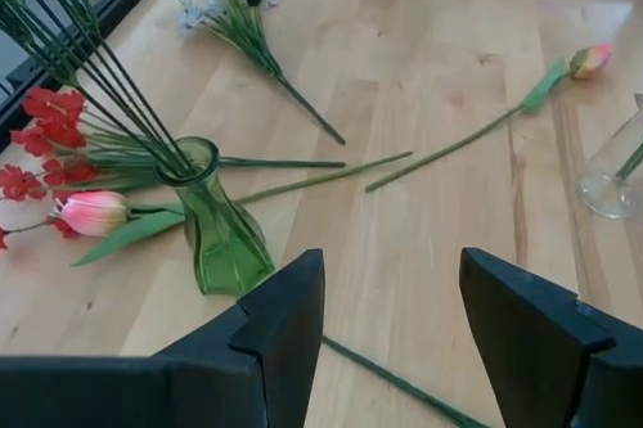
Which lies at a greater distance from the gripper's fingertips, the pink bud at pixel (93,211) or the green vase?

pink bud

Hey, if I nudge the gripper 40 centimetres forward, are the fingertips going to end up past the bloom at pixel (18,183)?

yes

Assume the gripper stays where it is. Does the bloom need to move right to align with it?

yes

